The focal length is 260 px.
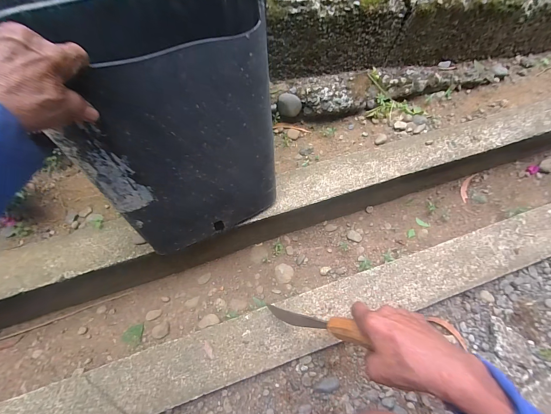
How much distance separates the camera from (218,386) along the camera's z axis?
18.51 inches

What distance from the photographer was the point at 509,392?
0.757ft

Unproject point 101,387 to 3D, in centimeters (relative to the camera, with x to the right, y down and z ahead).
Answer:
(-30.6, 31.7, 46.6)

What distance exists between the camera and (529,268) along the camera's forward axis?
1.998 feet

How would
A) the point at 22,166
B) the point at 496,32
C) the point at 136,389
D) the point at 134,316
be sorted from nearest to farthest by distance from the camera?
the point at 22,166 < the point at 136,389 < the point at 134,316 < the point at 496,32

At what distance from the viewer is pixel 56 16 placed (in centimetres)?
37.7

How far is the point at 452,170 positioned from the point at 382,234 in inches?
11.89

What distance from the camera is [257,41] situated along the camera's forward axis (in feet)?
1.19

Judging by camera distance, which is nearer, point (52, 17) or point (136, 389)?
point (52, 17)

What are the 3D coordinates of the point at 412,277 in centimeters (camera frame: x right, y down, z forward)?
(29.4, 15.1, 57.0)

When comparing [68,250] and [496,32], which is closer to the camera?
[68,250]

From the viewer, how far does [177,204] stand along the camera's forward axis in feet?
1.56

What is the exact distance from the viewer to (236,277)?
0.75m

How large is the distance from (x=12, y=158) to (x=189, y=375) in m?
0.43

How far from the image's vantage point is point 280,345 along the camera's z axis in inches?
19.83

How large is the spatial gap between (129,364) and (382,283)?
1.694ft

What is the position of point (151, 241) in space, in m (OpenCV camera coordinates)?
(-0.240, 0.066, 0.515)

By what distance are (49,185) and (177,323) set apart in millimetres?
479

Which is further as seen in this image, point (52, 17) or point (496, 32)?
point (496, 32)

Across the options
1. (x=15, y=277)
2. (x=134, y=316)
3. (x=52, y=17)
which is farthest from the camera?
(x=134, y=316)

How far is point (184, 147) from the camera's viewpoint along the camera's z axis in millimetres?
405

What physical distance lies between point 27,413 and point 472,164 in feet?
3.95

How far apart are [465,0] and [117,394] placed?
3.897ft
